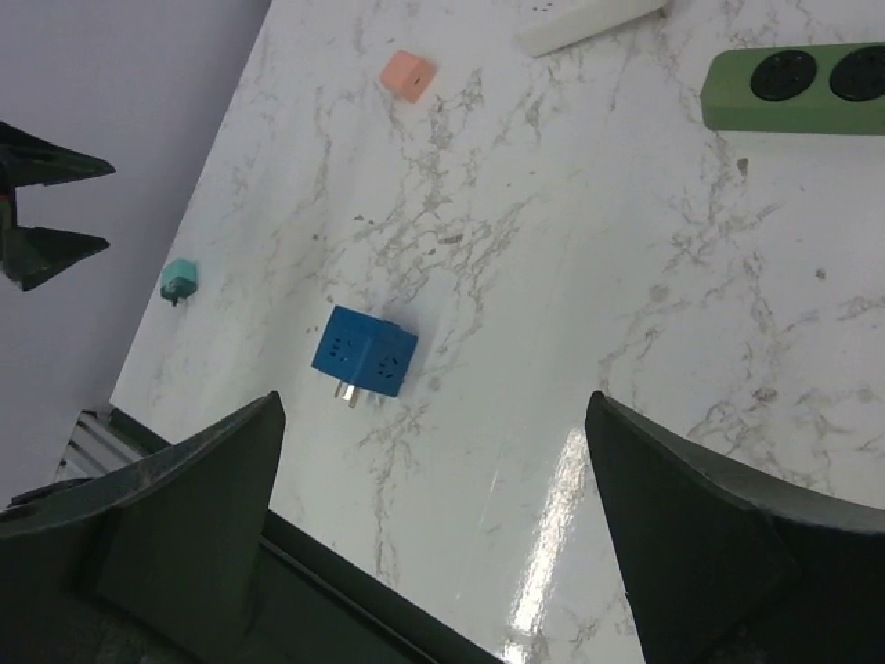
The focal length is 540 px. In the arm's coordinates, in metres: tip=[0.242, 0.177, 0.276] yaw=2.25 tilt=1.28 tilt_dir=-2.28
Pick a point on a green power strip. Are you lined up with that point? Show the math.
Green power strip: at (799, 89)
Spot straight below the gripper: (646, 482)
Offset right in the picture ≈ 0.136 m
Offset up in the picture ≈ 0.234 m
Picture right, in the arm's axes = (cos(yaw), sin(yaw)) = (cos(2.25), sin(2.25)) = (-0.628, 0.778)
Picture up, in the arm's axes = (-sin(yaw), cos(yaw)) = (-0.778, -0.628)
Move = offset right × picture right + offset up × picture up = 0.136 × (-0.628, 0.778) + 0.234 × (-0.778, -0.628) = (-0.267, -0.041) m
Target = tip + move = (0.242, 0.177) + (-0.267, -0.041) = (-0.025, 0.136) m
Distance to move = √((-0.267)² + (-0.041)²) = 0.270 m
Lined up (within 0.02 m)? 0.270 ≥ 0.02, so no
